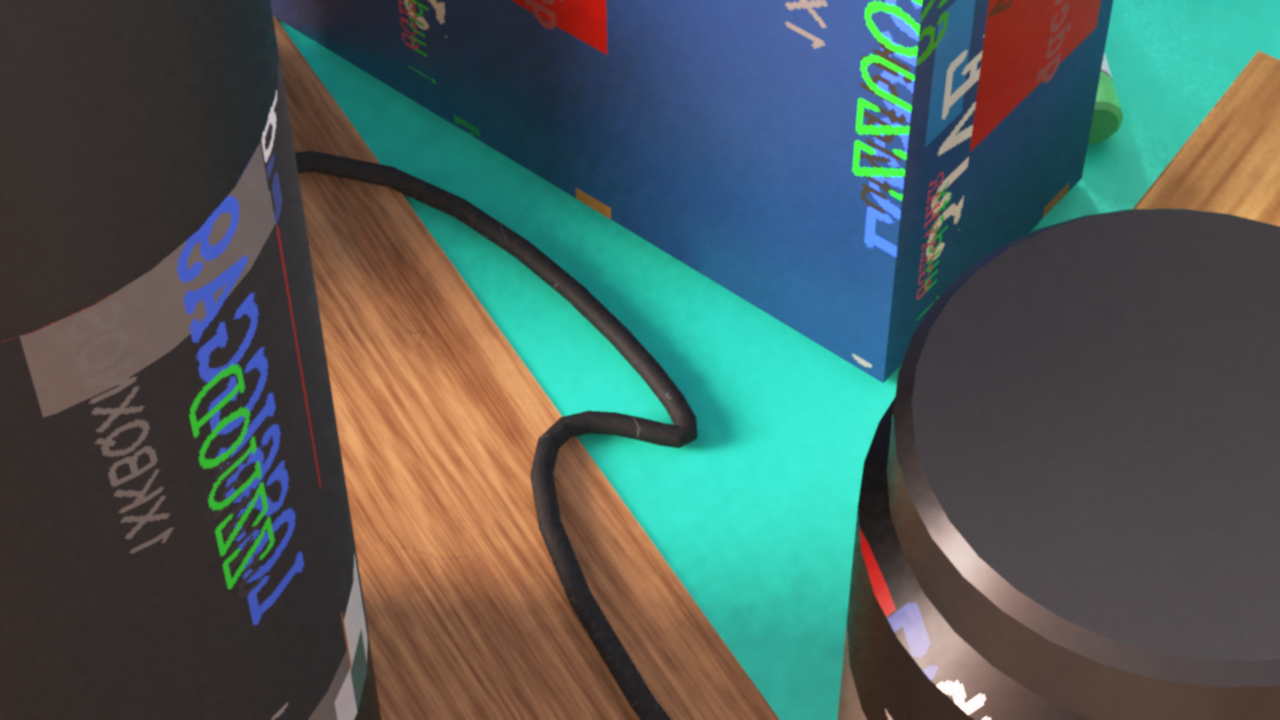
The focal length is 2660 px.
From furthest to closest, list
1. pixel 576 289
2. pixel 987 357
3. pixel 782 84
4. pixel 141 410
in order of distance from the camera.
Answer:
pixel 576 289
pixel 782 84
pixel 987 357
pixel 141 410

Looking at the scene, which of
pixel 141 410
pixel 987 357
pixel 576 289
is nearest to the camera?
pixel 141 410

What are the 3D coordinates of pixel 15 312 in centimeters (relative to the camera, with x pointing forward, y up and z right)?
(25.3, 0.5, -5.9)

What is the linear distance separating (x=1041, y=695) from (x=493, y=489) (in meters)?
0.153

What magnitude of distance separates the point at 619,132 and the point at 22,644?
182mm

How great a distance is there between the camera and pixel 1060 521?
29.3 centimetres

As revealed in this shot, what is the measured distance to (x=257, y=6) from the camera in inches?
10.44

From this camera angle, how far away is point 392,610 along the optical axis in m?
0.416

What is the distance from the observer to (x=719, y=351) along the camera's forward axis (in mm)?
449

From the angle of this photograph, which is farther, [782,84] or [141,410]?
[782,84]

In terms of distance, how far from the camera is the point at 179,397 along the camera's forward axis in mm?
276

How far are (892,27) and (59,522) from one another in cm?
15.7

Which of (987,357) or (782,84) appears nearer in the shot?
(987,357)

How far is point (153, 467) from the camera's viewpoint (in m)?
0.281

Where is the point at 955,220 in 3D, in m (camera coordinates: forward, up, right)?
(0.431, 0.023, 0.051)

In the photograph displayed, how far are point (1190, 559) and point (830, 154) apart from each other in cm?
13.7

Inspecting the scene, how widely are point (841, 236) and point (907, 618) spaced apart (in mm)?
127

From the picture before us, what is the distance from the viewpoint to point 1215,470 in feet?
0.976

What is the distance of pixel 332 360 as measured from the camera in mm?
448

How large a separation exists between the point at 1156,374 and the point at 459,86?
7.70 inches

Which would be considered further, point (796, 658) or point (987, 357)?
point (796, 658)

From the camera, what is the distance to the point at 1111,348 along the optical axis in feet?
1.013

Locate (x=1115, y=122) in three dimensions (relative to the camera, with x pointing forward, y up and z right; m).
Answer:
(0.474, 0.042, 0.085)
